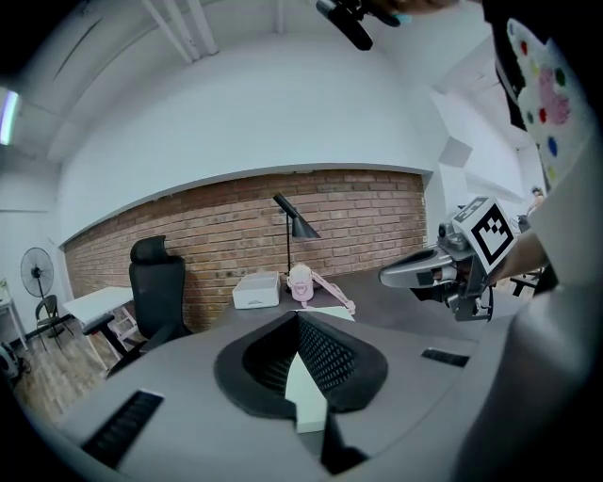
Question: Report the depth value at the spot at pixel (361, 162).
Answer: 73.8 cm

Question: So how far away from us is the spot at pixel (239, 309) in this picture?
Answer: 58.8 cm

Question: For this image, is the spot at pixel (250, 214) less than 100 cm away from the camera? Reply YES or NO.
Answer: YES

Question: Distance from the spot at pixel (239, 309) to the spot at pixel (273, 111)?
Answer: 110.5 cm

